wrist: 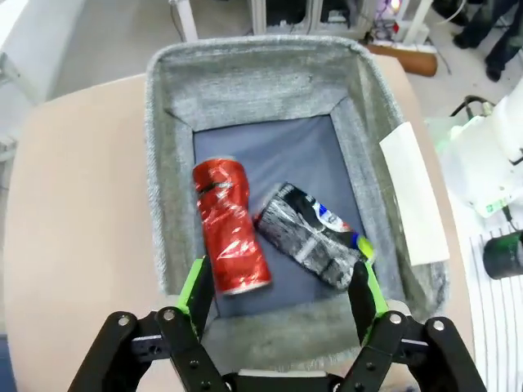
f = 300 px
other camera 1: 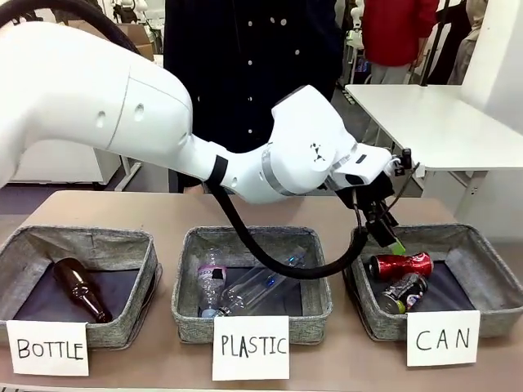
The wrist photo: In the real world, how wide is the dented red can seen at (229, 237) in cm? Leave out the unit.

4.5

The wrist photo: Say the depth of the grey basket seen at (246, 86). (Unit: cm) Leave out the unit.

30.5

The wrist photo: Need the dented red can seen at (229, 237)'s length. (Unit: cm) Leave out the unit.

12.1

